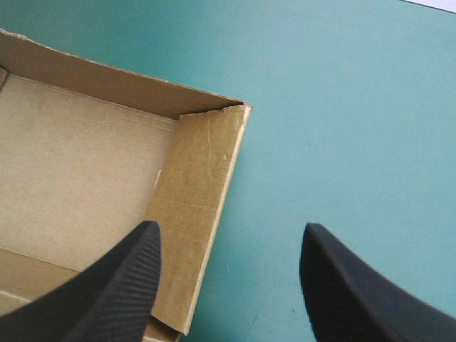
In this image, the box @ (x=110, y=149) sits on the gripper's left.
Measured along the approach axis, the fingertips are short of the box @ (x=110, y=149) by 25 cm.
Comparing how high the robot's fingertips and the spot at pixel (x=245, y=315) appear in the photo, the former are higher.
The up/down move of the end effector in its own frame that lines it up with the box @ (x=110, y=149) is 6 cm down.
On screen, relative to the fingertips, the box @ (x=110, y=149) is higher.
